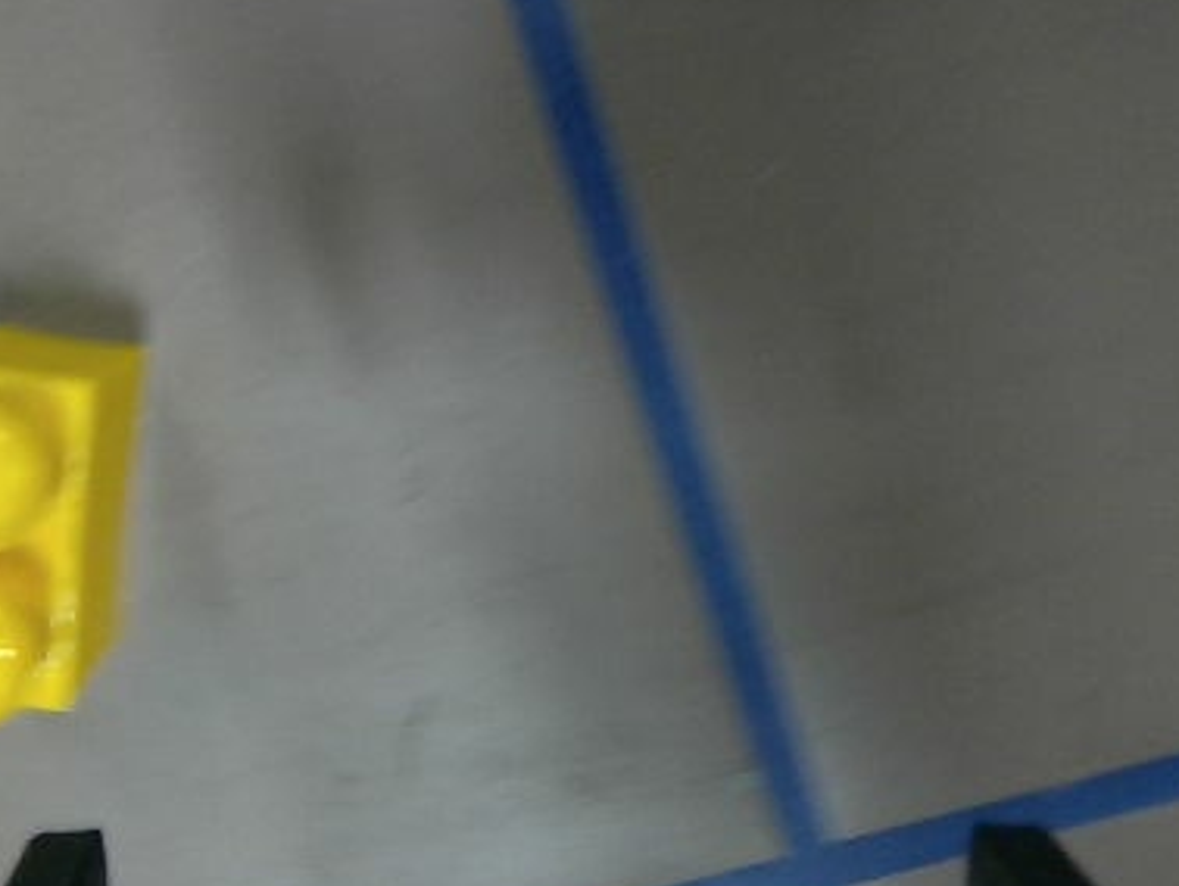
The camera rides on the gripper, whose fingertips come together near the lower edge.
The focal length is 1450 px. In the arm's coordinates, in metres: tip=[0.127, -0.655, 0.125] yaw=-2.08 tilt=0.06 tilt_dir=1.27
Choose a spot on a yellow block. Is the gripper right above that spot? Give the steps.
Yellow block: at (10, 450)
Spot straight below the gripper: (536, 542)
Error right in the image ≈ -0.086 m
Error up in the image ≈ 0.030 m
Image right, in the arm's axes = (cos(yaw), sin(yaw)) = (cos(-2.08), sin(-2.08)) = (-0.487, -0.873)
Image up, in the arm's axes = (-sin(yaw), cos(yaw)) = (0.873, -0.487)
Move = error right * image right + error up * image up = -0.086 * (-0.487, -0.873) + 0.030 * (0.873, -0.487) = (0.068, 0.060) m
Goal = tip + move = (0.127, -0.655) + (0.068, 0.060) = (0.195, -0.595) m
Length of the move = sqrt(0.068^2 + 0.060^2) = 0.091 m
Lined up (within 0.02 m)? 0.091 >= 0.02, so no
